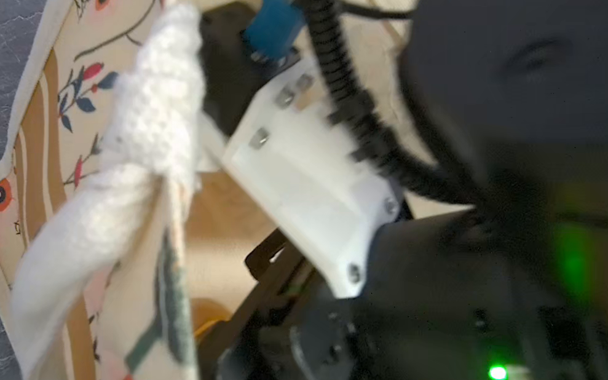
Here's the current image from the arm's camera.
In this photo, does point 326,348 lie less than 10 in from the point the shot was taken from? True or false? true
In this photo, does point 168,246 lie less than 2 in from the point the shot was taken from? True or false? false
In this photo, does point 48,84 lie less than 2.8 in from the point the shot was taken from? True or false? false
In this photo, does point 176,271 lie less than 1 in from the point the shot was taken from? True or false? false
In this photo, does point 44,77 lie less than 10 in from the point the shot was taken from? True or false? true
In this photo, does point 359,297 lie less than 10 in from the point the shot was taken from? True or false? true
